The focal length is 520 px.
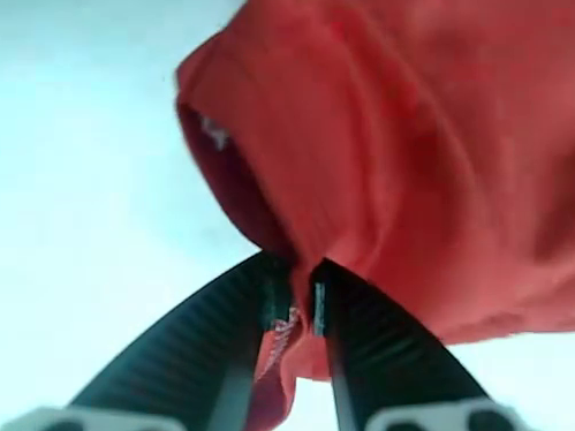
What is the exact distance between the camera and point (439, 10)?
130 mm

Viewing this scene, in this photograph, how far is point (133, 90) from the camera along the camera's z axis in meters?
0.152

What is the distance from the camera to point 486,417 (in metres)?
0.076

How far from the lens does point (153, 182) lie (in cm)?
16.6

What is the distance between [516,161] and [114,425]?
0.408ft

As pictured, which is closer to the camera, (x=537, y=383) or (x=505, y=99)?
(x=505, y=99)

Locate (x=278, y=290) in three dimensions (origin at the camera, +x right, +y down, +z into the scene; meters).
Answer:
(-0.002, 0.018, 0.124)

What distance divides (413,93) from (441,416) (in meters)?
0.091

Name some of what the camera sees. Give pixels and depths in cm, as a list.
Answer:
- red shirt [451,145]: 14.6 cm

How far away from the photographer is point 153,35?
0.144 metres

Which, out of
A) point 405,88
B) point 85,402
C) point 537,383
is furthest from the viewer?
point 537,383

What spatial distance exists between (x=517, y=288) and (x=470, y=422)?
0.098m

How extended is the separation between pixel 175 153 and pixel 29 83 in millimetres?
45

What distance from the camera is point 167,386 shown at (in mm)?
88

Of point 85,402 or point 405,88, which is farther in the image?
point 405,88

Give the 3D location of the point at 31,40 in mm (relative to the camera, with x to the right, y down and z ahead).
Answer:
(-70, -48, 147)

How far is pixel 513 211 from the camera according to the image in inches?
6.02

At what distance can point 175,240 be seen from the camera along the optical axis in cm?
17.6
